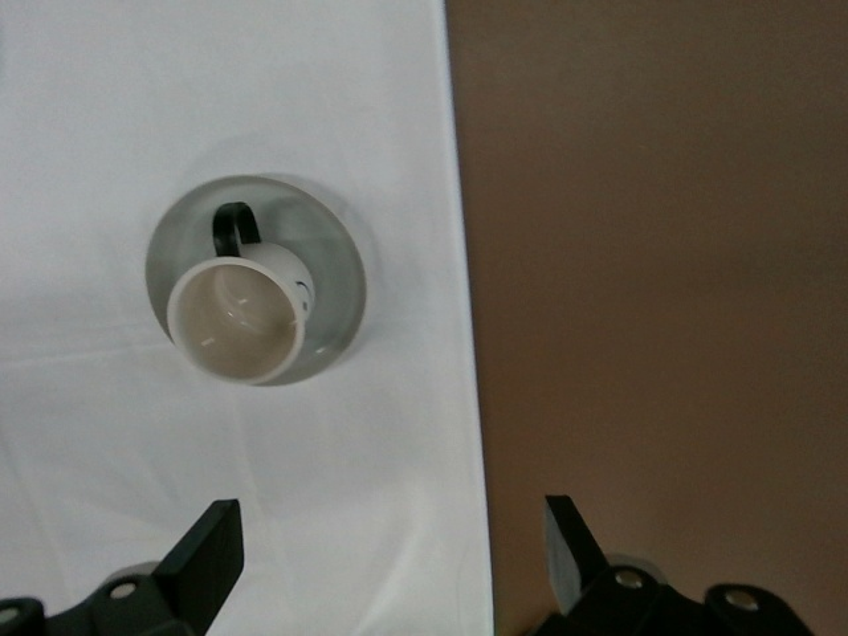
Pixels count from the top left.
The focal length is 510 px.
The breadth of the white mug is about 89 millimetres.
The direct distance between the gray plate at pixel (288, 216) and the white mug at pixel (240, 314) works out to 100 millimetres.
